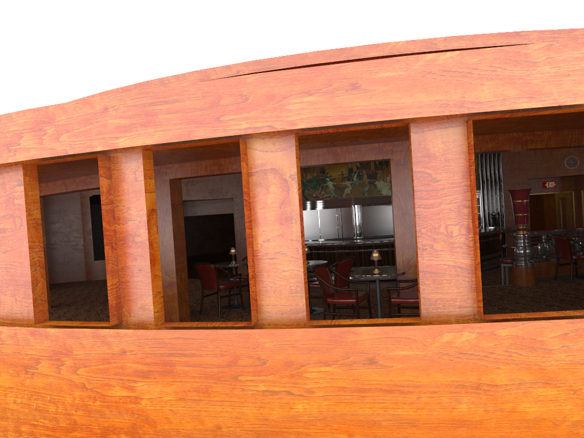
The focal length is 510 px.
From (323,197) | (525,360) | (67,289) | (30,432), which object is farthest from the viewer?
(323,197)

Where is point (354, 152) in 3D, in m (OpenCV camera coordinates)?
(0.77, -0.91, 6.27)

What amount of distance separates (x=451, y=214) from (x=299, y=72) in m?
1.53

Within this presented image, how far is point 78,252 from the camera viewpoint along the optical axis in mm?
13823

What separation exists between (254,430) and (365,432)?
84cm

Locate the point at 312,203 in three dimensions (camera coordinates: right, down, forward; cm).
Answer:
(64, -70, 1563)

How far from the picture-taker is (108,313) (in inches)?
330

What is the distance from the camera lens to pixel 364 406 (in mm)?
3672

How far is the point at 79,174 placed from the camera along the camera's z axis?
752 centimetres

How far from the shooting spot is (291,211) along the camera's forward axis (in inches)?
155

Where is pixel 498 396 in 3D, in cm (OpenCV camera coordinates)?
(144, 119, 354)

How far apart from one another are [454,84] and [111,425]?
3791 millimetres

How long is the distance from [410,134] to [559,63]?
3.52 ft

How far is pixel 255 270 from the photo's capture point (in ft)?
13.2

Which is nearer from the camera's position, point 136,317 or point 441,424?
point 441,424

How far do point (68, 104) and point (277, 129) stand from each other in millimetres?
1847

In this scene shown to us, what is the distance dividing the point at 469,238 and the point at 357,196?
39.4 ft

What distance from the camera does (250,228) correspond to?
13.0ft

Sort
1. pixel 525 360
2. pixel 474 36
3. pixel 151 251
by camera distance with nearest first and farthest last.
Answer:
pixel 525 360
pixel 151 251
pixel 474 36

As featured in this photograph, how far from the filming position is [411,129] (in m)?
3.76

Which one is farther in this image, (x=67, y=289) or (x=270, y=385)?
(x=67, y=289)

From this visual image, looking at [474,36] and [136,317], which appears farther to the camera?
[474,36]

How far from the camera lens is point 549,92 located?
11.3 ft
